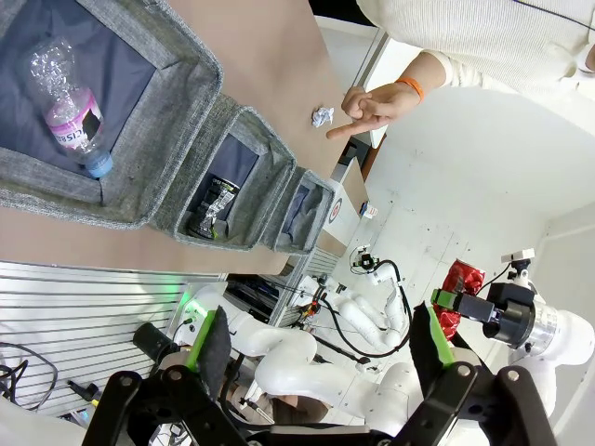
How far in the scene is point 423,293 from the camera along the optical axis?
11.081 feet

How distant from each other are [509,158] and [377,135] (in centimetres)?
184.0

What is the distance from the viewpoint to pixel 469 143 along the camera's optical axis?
279.5 centimetres

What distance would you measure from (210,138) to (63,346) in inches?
21.84

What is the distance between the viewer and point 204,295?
98.2 centimetres

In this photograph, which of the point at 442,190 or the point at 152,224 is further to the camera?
the point at 442,190

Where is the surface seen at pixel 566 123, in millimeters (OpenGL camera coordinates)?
(1856, 741, -1758)

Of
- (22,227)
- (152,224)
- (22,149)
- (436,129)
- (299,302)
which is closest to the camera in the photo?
(22,149)

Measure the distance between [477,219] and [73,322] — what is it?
369.6 centimetres

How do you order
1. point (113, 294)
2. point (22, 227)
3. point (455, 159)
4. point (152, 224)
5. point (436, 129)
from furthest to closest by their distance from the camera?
point (455, 159) → point (436, 129) → point (113, 294) → point (152, 224) → point (22, 227)

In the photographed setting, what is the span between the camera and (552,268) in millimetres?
2735

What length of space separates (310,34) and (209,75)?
374mm

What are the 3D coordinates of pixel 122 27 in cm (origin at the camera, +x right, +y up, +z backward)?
(-19.9, 22.2, -28.7)

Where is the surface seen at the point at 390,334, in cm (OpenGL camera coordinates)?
(54.2, -65.6, -196.7)

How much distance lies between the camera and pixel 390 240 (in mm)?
3552

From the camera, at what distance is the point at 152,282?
0.785 metres

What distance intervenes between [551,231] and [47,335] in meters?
4.131

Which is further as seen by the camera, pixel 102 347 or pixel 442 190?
pixel 442 190

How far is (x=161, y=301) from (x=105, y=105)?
0.648 metres

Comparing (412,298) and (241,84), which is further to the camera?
(412,298)

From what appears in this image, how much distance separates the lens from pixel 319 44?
2.260 feet

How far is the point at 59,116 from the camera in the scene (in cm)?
24.1

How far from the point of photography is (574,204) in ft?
8.340
